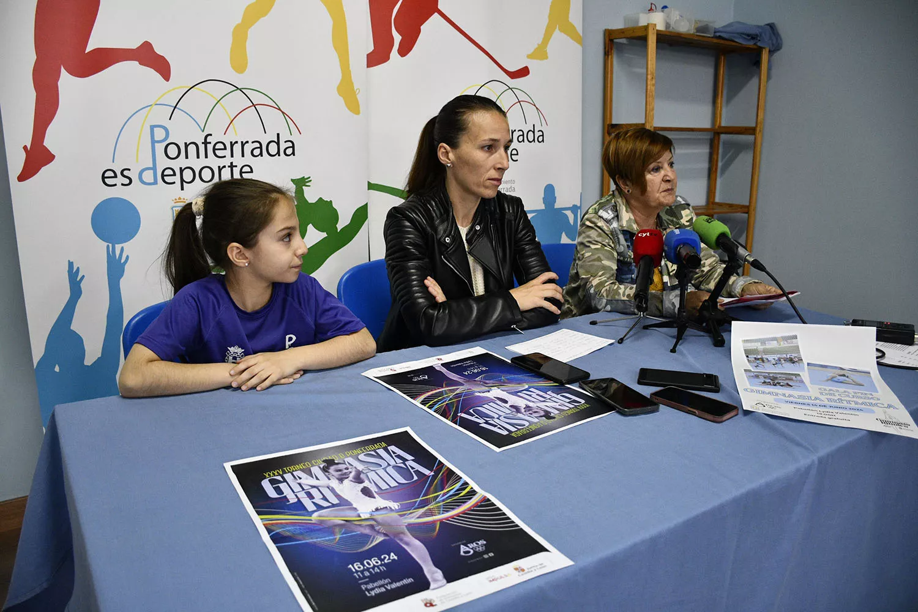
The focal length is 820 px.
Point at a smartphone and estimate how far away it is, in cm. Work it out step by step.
Position in the image: (695, 404)
Endpoints: (650, 393), (735, 415)
Size in pixels = √((735 - 650)² + (415 - 393)²) = 88 px
Actual size ≈ 14.1 cm
Distance from the camera = focal length × actual size / size in pixels = 820 × 14.1 / 88 = 131.4 cm
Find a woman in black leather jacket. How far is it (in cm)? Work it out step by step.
Position in the image: (455, 222)
Endpoints: (461, 341), (464, 95)
Size in pixels = √((464 - 461)² + (341 - 95)²) = 246 px
Actual size ≈ 58.7 cm
Distance from the camera = focal length × actual size / size in pixels = 820 × 58.7 / 246 = 195.7 cm
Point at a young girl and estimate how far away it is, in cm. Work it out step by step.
Position in the image: (240, 302)
Endpoints: (181, 391), (295, 208)
Size in pixels = √((295 - 181)² + (391 - 208)²) = 216 px
Actual size ≈ 41.1 cm
Distance from the camera = focal length × actual size / size in pixels = 820 × 41.1 / 216 = 156.0 cm
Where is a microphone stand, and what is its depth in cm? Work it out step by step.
Position in the image: (680, 311)
Endpoints: (673, 351), (685, 265)
Size in pixels = √((685 - 673)² + (351 - 265)²) = 87 px
Actual size ≈ 17.6 cm
Distance from the camera = focal length × actual size / size in pixels = 820 × 17.6 / 87 = 165.9 cm
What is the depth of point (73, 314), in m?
2.07
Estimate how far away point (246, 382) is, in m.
1.41
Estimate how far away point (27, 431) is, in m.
2.19
